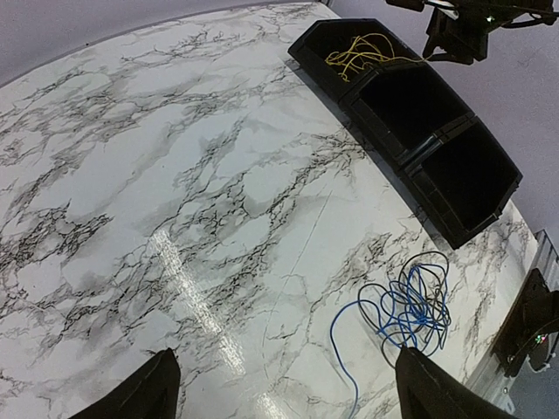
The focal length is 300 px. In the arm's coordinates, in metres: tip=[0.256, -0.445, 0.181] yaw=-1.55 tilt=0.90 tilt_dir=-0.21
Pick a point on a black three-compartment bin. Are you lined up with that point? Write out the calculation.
Black three-compartment bin: at (438, 146)
Spot straight below the gripper: (238, 354)
Error right in the picture ≈ 0.214 m
Error up in the picture ≈ 0.214 m
Picture right, in the arm's axes = (cos(yaw), sin(yaw)) = (cos(-1.55), sin(-1.55)) = (0.021, -1.000)
Picture up, in the arm's axes = (-sin(yaw), cos(yaw)) = (1.000, 0.021)
Move = error right × picture right + error up × picture up = 0.214 × (0.021, -1.000) + 0.214 × (1.000, 0.021) = (0.218, -0.210) m
New position = tip + move = (0.256, -0.445) + (0.218, -0.210) = (0.474, -0.655) m
Distance to move = √(0.218² + (-0.210)²) = 0.303 m
Lined up (within 0.02 m)? 0.303 ≥ 0.02, so no
